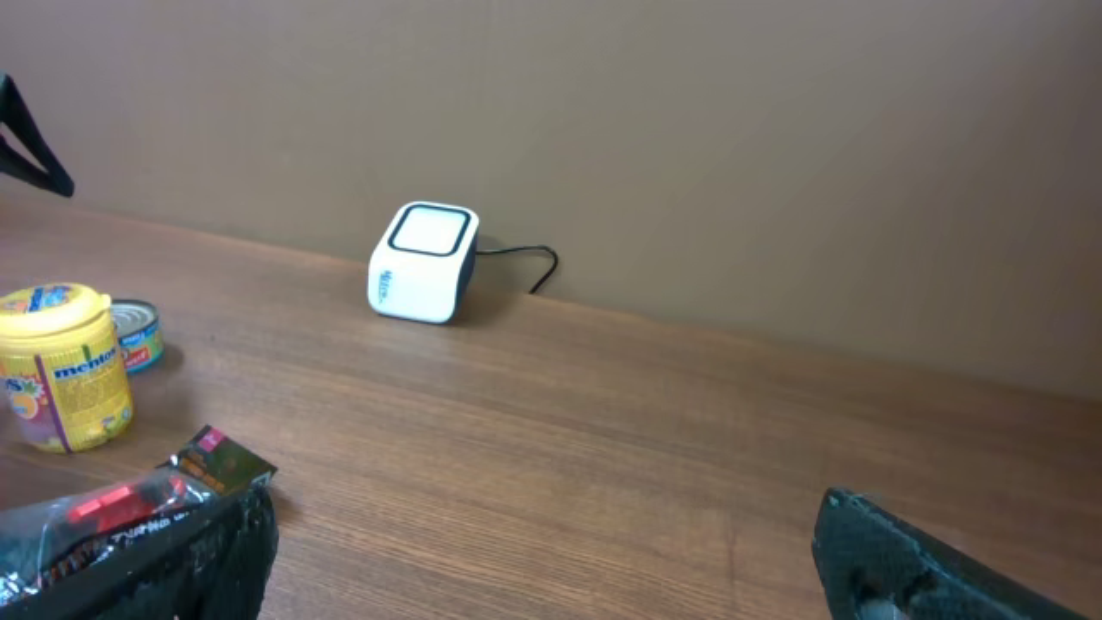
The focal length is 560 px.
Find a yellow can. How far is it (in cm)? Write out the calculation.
Position in the image: (62, 372)
Endpoints: (44, 287), (79, 450)
Size in the image = √((79 − 44)² + (450 − 287)²) = 167 px
Real size ≈ 10.1 cm
Distance from the camera = focal length × real size / size in the image = 560 × 10.1 / 167 = 33.9 cm
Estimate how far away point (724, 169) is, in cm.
56.9
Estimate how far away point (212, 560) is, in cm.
7.8
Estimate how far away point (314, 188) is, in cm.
66.9
